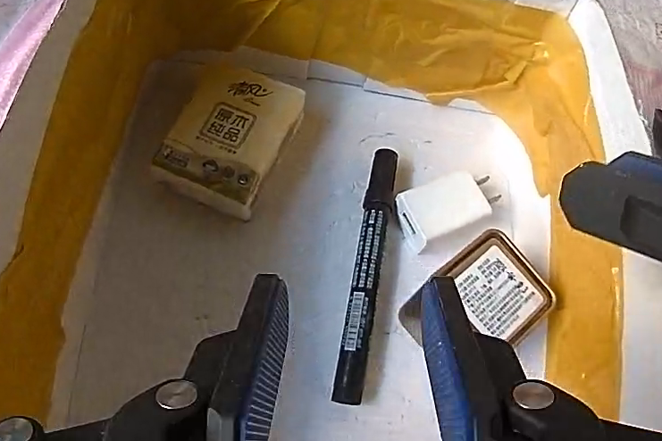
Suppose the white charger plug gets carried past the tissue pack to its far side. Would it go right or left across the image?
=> left
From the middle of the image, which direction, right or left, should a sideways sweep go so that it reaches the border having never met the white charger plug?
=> left
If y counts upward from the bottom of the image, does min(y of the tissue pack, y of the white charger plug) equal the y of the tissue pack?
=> no
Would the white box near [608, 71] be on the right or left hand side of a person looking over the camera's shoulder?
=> right
